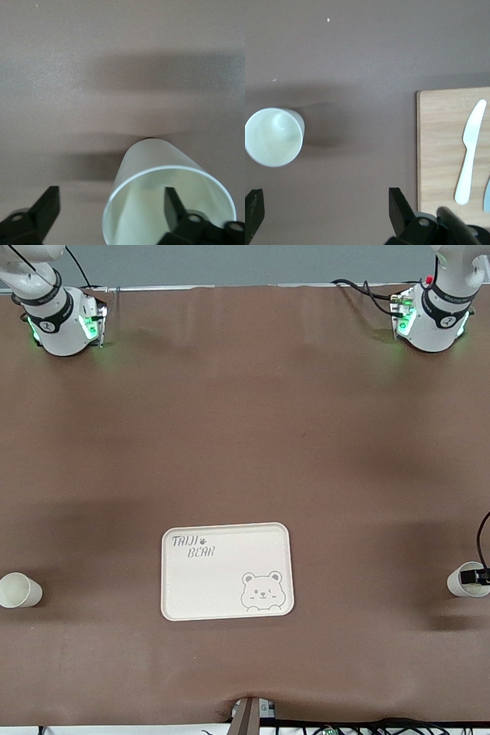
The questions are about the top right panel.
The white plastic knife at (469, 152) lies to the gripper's right.
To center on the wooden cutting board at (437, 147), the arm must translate right.
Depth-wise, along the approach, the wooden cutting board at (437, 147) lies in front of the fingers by 175 millimeters.
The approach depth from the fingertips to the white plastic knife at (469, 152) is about 173 millimeters.
